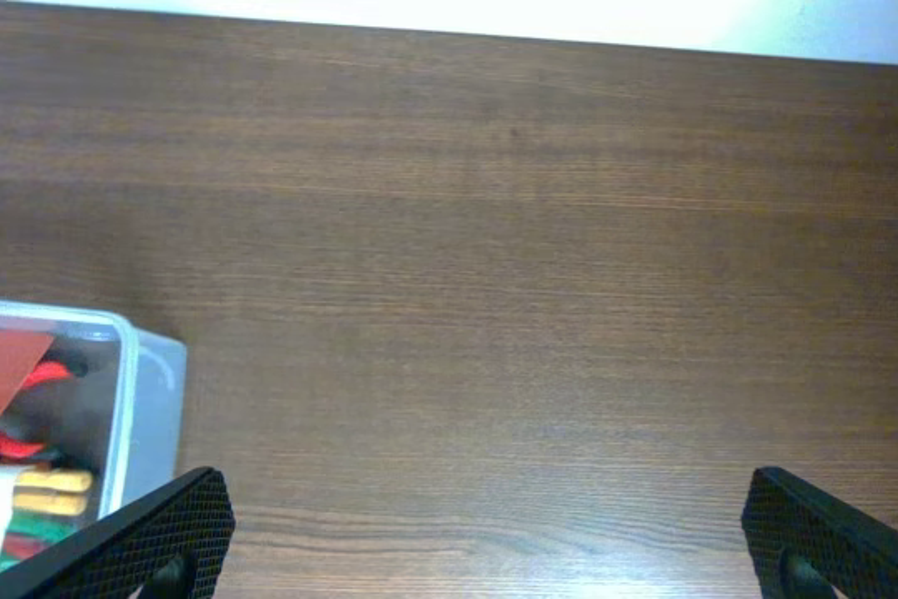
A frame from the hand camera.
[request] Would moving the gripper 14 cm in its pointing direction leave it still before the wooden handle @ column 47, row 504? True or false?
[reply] true
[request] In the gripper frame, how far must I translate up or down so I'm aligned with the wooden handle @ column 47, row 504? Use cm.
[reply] 19.8 cm down
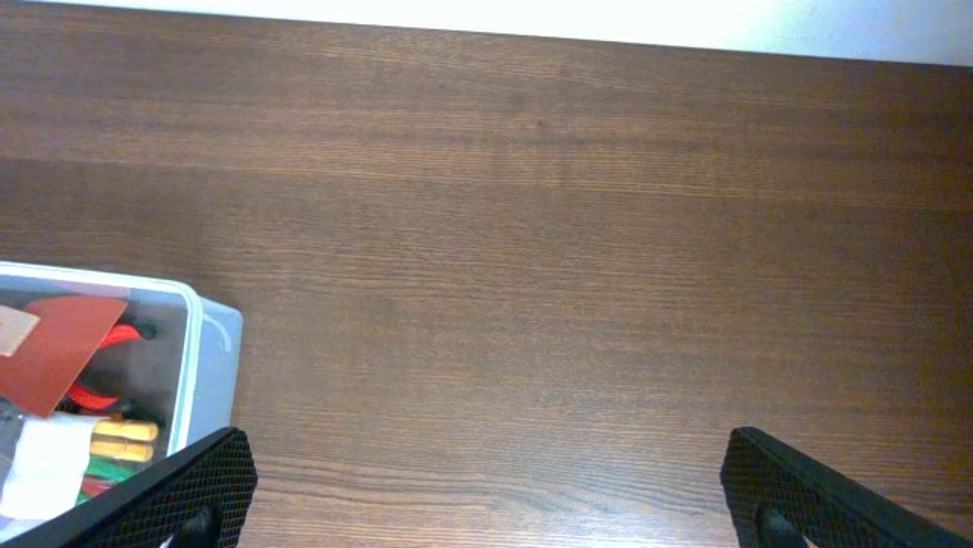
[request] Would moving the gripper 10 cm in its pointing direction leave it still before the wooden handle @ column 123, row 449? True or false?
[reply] true
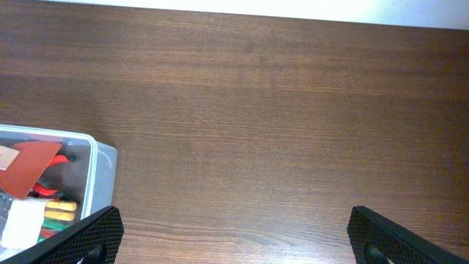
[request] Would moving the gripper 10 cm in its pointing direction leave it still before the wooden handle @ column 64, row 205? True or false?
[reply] true
